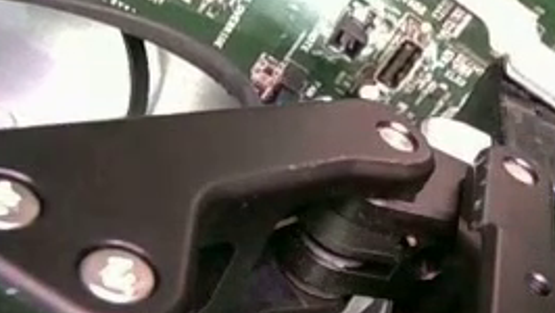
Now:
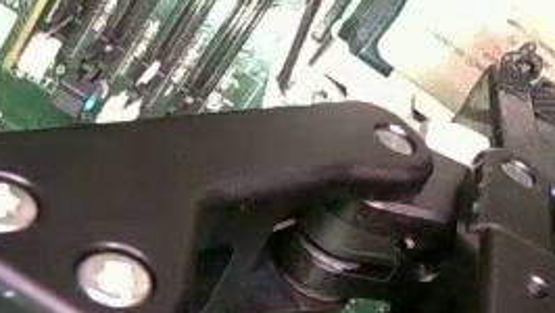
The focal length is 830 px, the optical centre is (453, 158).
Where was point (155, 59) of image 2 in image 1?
out of view
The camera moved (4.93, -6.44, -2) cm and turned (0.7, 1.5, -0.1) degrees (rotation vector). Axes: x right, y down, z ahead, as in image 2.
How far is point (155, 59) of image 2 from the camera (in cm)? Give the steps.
In image 1: out of view, so can't triangulate
Depth ≈ 18.4 cm
